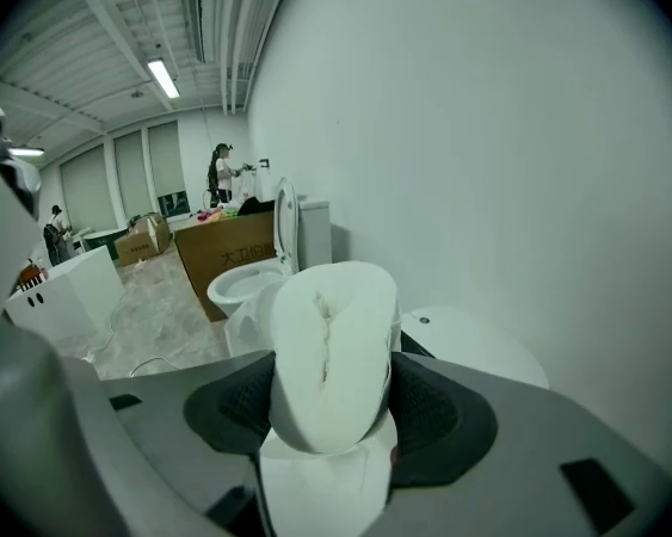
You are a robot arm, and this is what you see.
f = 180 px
How far into the scene is the soft white toilet paper roll at (328, 347), counting from the camera? Give it in centimetres. 7.8
Which is nearest the camera out of the spot at pixel (473, 251) and the spot at pixel (261, 233)? spot at pixel (473, 251)
I'd like the distance from the camera to the spot at pixel (400, 414). Give it in centimetres. 6.9
How far into the scene is the spot at pixel (198, 172), counting from the camera? Give it in centimetres. 317.6
